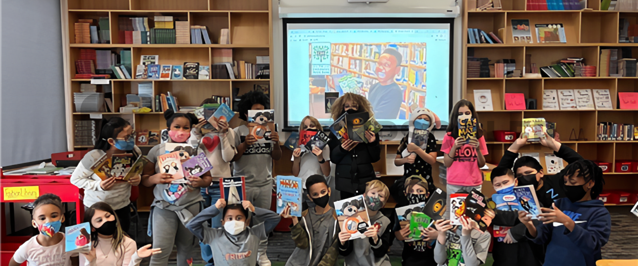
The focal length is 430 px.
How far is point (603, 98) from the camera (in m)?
5.211
